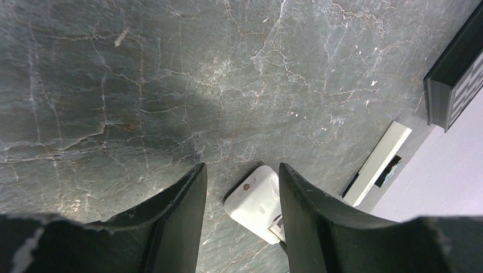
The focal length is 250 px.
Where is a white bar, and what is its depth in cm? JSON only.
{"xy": [398, 132], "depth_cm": 37.0}
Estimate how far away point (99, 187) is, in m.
0.12
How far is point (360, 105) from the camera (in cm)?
26.3
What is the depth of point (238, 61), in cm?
13.0
